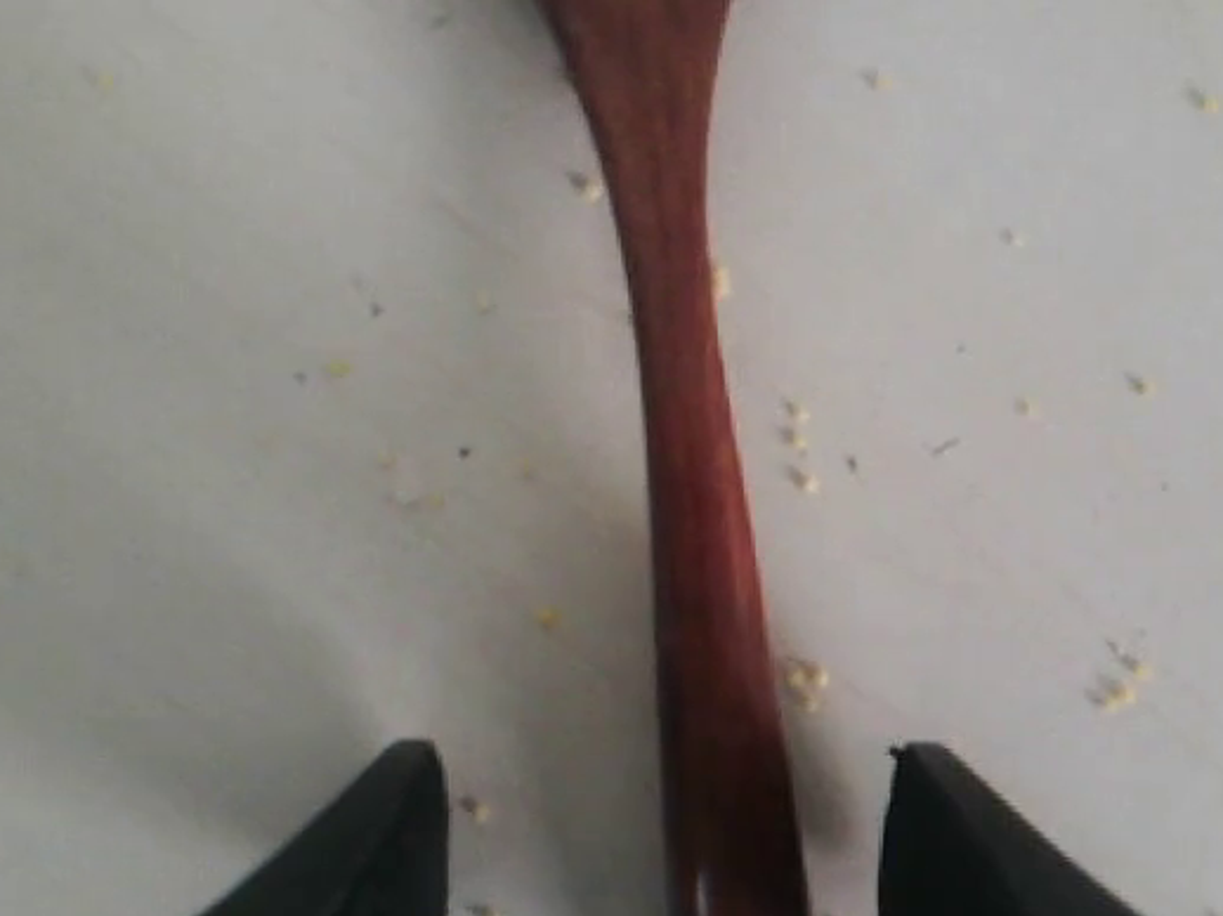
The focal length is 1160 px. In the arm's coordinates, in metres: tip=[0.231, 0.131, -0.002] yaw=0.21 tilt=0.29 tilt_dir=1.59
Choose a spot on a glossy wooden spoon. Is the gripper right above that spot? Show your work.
Glossy wooden spoon: at (641, 57)
Going straight down, the gripper lands at: (665, 807)
Error right in the image ≈ -0.005 m
Error up in the image ≈ 0.079 m
Image right, in the arm's axes = (cos(yaw), sin(yaw)) = (cos(0.21), sin(0.21)) = (0.978, 0.208)
Image up, in the arm's axes = (-sin(yaw), cos(yaw)) = (-0.208, 0.978)
Move = error right × image right + error up × image up = -0.005 × (0.978, 0.208) + 0.079 × (-0.208, 0.978) = (-0.021, 0.076) m
New position = tip + move = (0.231, 0.131) + (-0.021, 0.076) = (0.210, 0.207) m
Length of the move = √((-0.021)² + 0.076²) = 0.079 m
Lined up (within 0.02 m)? 0.079 ≥ 0.02, so no
